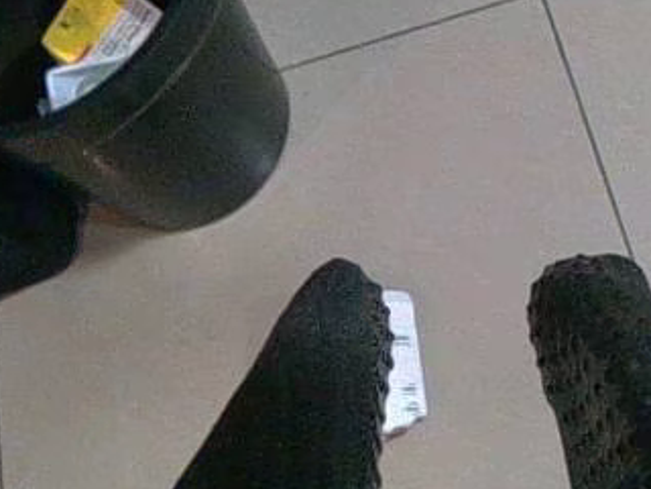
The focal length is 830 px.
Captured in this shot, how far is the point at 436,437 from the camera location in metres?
0.637

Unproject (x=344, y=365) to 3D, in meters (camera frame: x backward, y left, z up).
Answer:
(-0.078, -0.002, -0.011)

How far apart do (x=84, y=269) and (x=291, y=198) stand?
203 millimetres

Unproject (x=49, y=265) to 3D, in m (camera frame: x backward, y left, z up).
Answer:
(-0.754, 0.242, -0.019)

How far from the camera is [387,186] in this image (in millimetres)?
717

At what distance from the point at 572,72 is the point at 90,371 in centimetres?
49.7

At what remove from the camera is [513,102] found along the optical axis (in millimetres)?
705

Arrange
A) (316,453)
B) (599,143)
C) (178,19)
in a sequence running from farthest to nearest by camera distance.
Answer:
(599,143), (178,19), (316,453)

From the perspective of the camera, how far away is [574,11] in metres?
0.714

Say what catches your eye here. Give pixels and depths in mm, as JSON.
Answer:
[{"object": "yellow-and-white wrapper", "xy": [98, 17], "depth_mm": 682}]

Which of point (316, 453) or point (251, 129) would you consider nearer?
point (316, 453)

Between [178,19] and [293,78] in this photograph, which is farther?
[293,78]

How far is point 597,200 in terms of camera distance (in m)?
0.661

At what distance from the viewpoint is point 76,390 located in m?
0.742

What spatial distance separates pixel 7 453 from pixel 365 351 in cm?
73.9

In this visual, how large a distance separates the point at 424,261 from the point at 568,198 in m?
0.131

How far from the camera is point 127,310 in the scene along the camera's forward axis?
0.750 m

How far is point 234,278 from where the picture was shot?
0.731 meters
